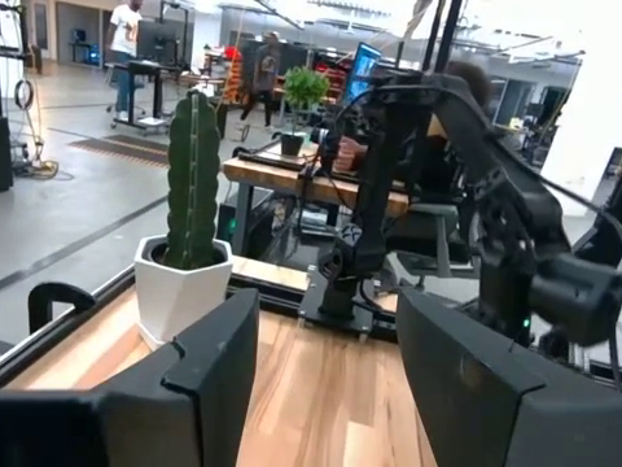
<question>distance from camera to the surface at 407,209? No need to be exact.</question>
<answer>6 feet</answer>
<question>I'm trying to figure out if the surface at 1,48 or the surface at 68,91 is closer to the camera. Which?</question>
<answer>The surface at 1,48</answer>
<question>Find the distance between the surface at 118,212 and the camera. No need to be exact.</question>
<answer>11 feet</answer>
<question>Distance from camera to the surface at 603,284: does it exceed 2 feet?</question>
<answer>No</answer>
